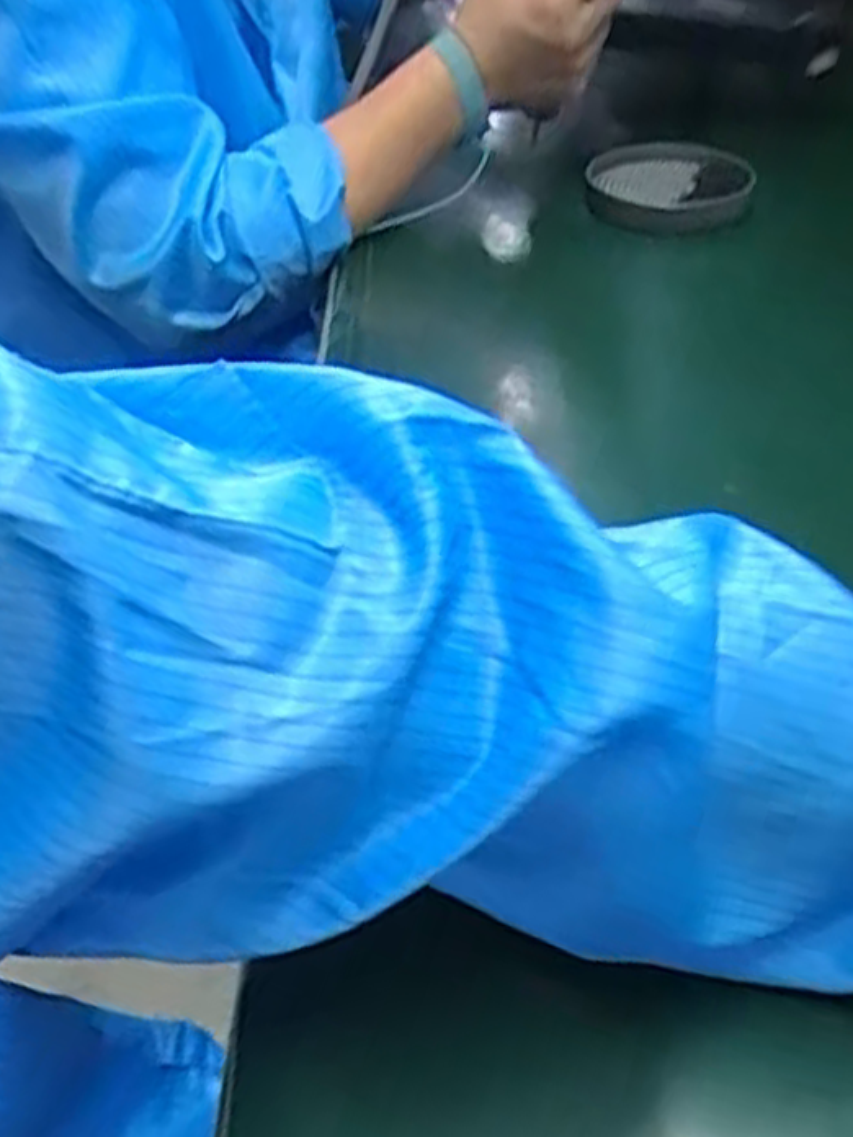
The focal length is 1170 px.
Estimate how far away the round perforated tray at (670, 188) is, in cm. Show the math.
Endpoints: (585, 187), (755, 187)
Physical span ≈ 12.0 cm
Span in the image = 755 − 585 = 170 px
Distance from the camera = focal length × physical span / span in the image = 1170 × 12.0 / 170 = 82.6 cm
